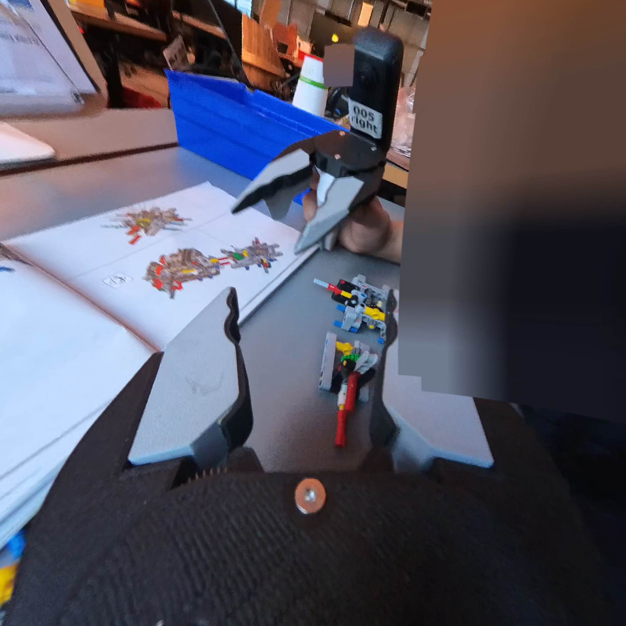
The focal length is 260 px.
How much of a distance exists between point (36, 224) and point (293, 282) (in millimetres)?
239

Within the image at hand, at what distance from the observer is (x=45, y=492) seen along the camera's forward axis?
116mm

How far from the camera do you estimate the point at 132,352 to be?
0.537 ft

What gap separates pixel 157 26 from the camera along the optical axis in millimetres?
3308

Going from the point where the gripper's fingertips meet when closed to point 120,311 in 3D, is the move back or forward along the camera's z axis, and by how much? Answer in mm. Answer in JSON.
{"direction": "forward", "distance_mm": 46}

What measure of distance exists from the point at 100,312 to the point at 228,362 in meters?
0.149

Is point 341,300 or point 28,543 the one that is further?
point 341,300

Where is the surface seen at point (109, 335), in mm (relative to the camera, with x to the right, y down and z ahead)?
(-130, 14, 167)

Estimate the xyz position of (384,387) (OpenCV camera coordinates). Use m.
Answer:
(0.021, 0.022, 0.076)

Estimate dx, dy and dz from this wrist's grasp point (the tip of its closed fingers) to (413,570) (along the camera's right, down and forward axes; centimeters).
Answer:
(1.6, 5.5, -11.1)

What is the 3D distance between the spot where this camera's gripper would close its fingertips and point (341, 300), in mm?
138

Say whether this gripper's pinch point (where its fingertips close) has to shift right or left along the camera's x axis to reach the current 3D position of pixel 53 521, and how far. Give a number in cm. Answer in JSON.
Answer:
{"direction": "left", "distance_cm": 4.9}

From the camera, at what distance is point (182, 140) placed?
471 millimetres

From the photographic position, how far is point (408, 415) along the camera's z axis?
2.70 inches

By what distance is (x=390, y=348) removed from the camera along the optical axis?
0.318ft

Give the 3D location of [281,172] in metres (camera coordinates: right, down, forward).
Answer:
(-0.031, -0.136, 0.253)

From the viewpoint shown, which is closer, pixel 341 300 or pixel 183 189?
pixel 341 300

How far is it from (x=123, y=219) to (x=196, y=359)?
276 millimetres

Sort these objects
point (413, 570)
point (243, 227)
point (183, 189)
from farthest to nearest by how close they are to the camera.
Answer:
point (183, 189) → point (243, 227) → point (413, 570)

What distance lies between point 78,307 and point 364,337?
22.6 cm

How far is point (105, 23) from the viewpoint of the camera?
129.9 cm

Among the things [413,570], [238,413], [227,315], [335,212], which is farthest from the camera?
[335,212]

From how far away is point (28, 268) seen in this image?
0.177m

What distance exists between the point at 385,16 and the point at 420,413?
24.718 feet

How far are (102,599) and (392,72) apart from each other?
305 millimetres

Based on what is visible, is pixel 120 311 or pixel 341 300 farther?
pixel 341 300

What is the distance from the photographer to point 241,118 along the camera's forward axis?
0.402 meters
